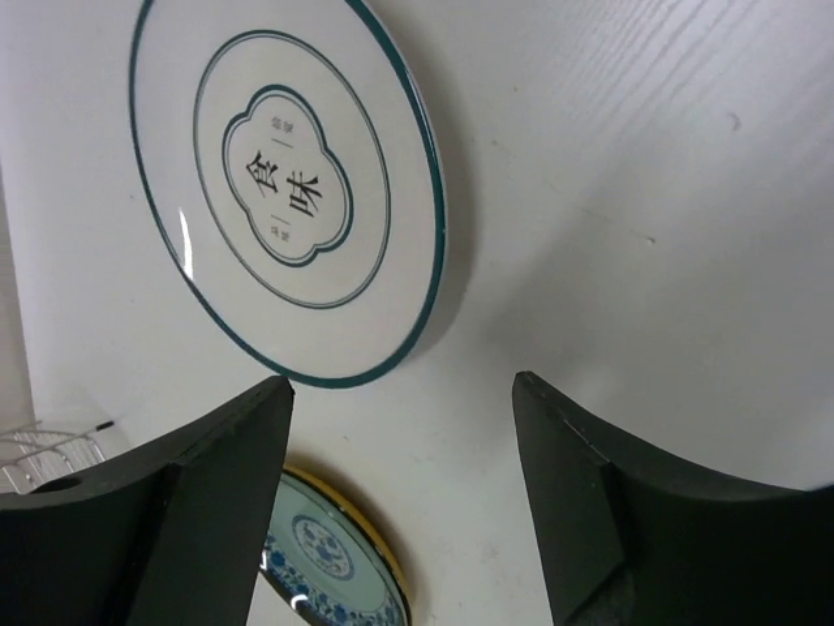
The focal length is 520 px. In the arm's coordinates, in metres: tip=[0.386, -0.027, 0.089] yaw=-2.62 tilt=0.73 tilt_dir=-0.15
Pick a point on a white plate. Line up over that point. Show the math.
White plate: at (288, 196)
Spot straight below the gripper: (498, 309)
Error right in the image: about -0.102 m
Error up in the image: about 0.032 m
Image right, in the arm's axes = (cos(yaw), sin(yaw)) = (cos(-2.62), sin(-2.62)) = (-0.867, -0.498)
Image up, in the arm's axes = (-sin(yaw), cos(yaw)) = (0.498, -0.867)
Move = error right * image right + error up * image up = -0.102 * (-0.867, -0.498) + 0.032 * (0.498, -0.867) = (0.104, 0.023) m
Target = tip + move = (0.386, -0.027) + (0.104, 0.023) = (0.490, -0.004) m
Distance to move = sqrt(0.104^2 + 0.023^2) = 0.107 m
Lined up before the move (within 0.02 m)? 0.107 >= 0.02, so no
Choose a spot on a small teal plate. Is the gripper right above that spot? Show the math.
Small teal plate: at (327, 562)
Spot straight below the gripper: (498, 309)
Error right in the image: about -0.112 m
Error up in the image: about -0.213 m
Image right, in the arm's axes = (cos(yaw), sin(yaw)) = (cos(-2.62), sin(-2.62)) = (-0.867, -0.498)
Image up, in the arm's axes = (-sin(yaw), cos(yaw)) = (0.498, -0.867)
Move = error right * image right + error up * image up = -0.112 * (-0.867, -0.498) + (-0.213) * (0.498, -0.867) = (-0.009, 0.240) m
Target = tip + move = (0.386, -0.027) + (-0.009, 0.240) = (0.377, 0.213) m
Distance to move = sqrt((-0.009)^2 + 0.240^2) = 0.240 m
Lined up (within 0.02 m)? 0.240 >= 0.02, so no
